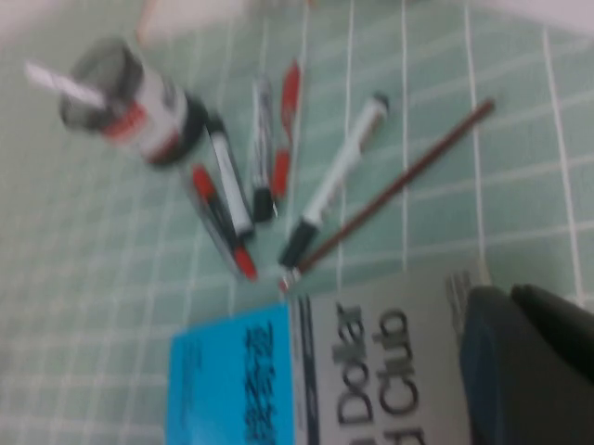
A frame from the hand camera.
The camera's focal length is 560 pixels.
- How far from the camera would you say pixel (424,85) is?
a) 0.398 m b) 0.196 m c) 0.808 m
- a) 0.398 m
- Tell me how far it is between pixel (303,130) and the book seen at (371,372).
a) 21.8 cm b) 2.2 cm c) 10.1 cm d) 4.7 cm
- a) 21.8 cm
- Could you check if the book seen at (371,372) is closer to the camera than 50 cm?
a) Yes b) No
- a) Yes
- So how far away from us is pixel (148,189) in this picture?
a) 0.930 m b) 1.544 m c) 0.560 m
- c) 0.560 m
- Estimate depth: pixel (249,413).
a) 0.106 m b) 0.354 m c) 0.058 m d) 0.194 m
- b) 0.354 m
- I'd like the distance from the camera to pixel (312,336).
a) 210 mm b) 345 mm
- b) 345 mm
